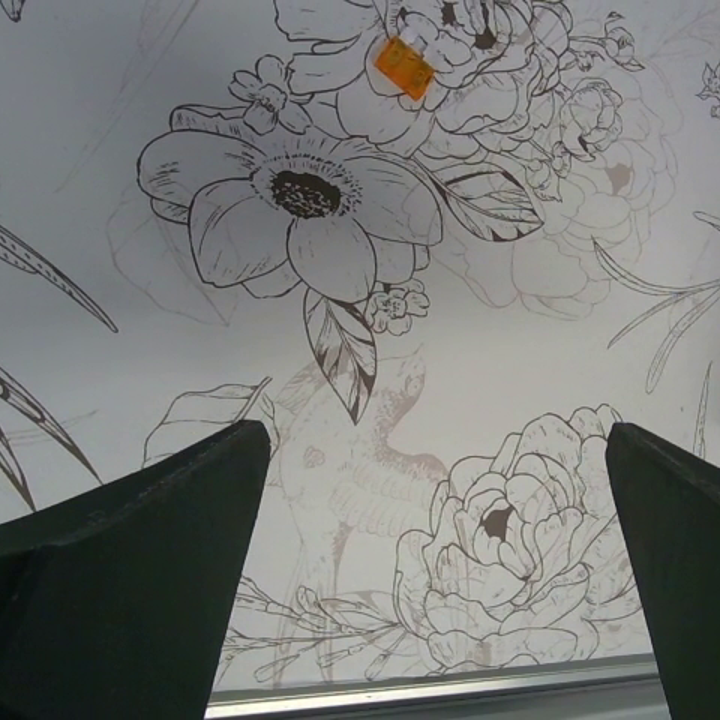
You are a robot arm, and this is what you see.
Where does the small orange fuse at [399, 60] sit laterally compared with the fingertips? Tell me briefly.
Just about 0.8 cm left.

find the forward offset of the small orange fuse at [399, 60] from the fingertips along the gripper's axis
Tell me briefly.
Close to 12.5 cm.

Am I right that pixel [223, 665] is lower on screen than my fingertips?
Yes.

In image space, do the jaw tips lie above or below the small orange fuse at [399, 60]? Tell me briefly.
In the picture, the jaw tips are below the small orange fuse at [399, 60].

